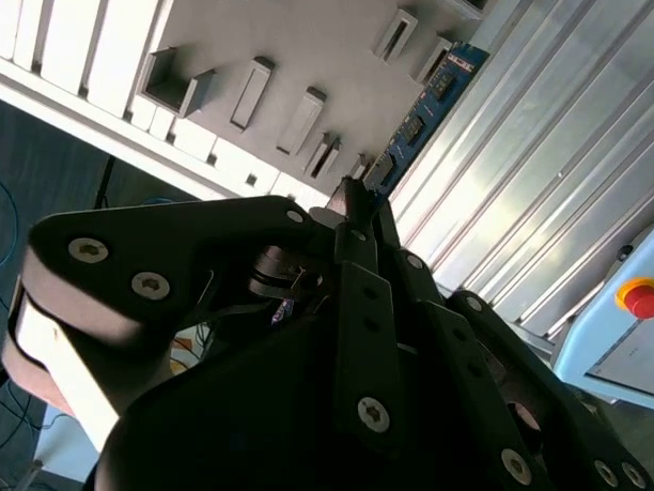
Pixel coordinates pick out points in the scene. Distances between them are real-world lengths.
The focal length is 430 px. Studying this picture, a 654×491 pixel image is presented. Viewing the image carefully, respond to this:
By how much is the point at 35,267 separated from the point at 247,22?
300 mm

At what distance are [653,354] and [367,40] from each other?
419 millimetres

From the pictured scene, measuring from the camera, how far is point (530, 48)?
1.053ft

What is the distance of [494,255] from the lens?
41.4 centimetres

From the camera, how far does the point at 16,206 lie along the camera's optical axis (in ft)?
4.518

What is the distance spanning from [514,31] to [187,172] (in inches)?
11.74

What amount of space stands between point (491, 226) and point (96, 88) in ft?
1.219

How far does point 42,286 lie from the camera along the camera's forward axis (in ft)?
0.235

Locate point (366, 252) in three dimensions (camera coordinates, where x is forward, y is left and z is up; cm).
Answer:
(11.9, -1.1, -0.2)

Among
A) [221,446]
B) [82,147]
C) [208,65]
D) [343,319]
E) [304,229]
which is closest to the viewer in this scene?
[221,446]

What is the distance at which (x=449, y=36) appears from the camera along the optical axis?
314 millimetres

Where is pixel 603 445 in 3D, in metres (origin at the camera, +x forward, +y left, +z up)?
(0.091, -0.060, -0.043)

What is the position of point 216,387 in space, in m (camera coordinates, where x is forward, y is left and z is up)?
(0.067, 0.017, -0.022)

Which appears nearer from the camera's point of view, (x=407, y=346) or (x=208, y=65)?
(x=407, y=346)

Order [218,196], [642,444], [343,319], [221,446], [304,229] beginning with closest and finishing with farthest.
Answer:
1. [221,446]
2. [343,319]
3. [304,229]
4. [218,196]
5. [642,444]

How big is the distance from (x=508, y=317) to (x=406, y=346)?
15.47 inches

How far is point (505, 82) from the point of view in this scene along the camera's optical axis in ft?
1.097

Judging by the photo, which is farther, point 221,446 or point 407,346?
point 407,346

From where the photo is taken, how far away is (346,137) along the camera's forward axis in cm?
35.7

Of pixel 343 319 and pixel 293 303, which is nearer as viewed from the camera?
pixel 343 319

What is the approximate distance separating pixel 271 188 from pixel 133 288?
32.5 centimetres

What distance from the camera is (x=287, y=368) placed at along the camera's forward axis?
76 millimetres

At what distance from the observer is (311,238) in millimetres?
119
